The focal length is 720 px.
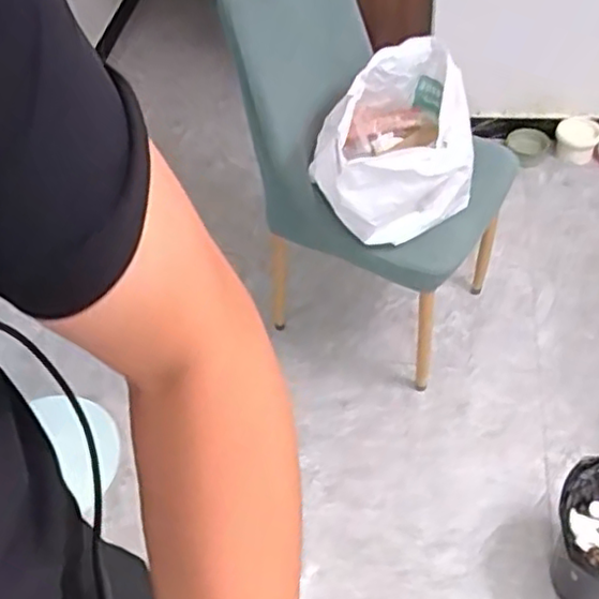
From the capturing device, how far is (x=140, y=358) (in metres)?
0.337

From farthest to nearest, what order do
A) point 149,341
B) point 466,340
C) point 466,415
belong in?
point 466,340
point 466,415
point 149,341

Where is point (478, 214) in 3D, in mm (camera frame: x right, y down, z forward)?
(378, -178, 1524)

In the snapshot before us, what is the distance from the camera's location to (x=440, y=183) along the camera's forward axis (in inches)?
52.94

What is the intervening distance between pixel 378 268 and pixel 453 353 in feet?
1.484

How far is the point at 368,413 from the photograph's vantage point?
1.716 metres

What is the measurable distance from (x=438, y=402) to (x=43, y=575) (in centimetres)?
145.9

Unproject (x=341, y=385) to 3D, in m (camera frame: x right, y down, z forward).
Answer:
(0.105, 0.215, 1.789)

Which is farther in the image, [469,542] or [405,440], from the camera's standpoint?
[405,440]

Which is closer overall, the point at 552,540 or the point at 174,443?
the point at 174,443

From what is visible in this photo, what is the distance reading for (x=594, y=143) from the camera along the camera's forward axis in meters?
2.063

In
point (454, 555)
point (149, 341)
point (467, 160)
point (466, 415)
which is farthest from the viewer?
point (466, 415)

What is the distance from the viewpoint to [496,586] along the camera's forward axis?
55.96 inches

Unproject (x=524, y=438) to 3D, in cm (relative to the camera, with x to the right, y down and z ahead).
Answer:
(51.6, 32.0, 162.5)

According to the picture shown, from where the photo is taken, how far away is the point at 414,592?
142.4 centimetres

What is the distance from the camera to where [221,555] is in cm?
33.7

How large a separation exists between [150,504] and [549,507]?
134.9 cm

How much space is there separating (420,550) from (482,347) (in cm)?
56.4

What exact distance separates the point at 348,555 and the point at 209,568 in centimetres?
124.9

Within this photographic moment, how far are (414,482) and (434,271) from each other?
49.7 cm

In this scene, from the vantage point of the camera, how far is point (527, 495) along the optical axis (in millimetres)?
1522

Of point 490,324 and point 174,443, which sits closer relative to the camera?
point 174,443

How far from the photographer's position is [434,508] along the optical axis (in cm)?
152.7
